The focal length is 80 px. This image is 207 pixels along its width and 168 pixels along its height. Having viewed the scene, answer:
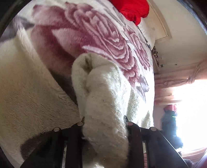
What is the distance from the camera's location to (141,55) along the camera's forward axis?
0.502m

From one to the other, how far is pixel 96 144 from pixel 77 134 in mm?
21

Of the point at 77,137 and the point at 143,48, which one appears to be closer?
the point at 77,137

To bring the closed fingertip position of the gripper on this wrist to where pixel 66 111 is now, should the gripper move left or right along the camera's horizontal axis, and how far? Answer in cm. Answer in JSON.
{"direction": "left", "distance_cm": 6.3}

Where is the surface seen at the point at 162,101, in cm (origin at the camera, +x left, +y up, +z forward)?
(-108.7, -25.3, 114.2)

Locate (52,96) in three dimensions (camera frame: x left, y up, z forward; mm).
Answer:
(82, -14, 109)

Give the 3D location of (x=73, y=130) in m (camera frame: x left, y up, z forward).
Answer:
(0.031, -0.045, 0.069)

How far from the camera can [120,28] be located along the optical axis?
341 mm

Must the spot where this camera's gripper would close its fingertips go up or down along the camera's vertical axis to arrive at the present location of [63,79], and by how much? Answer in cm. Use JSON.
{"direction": "up", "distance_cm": 5.0}

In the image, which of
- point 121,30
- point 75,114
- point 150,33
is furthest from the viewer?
point 150,33

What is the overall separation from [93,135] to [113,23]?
17.06 inches

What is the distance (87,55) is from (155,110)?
162.2 cm

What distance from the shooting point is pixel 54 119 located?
4.08 inches

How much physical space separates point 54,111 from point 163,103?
61.21 inches

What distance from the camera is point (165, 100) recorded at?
108.8cm

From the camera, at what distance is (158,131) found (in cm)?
5.9

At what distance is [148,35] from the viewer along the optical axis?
0.850 m

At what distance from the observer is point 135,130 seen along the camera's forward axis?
0.226 ft

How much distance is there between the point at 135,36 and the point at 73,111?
0.694 metres

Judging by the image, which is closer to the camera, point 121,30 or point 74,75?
point 74,75

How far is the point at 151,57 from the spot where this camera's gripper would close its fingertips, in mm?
1024

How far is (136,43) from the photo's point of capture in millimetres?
495

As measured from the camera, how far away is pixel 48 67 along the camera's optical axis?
110 millimetres

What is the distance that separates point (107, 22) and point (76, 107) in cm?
34.8

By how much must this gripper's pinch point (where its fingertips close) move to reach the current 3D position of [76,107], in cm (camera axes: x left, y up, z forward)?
(4.9, -0.2, 0.5)

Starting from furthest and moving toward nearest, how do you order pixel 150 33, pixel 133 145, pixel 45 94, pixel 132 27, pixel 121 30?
1. pixel 150 33
2. pixel 132 27
3. pixel 121 30
4. pixel 45 94
5. pixel 133 145

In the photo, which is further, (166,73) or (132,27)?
(166,73)
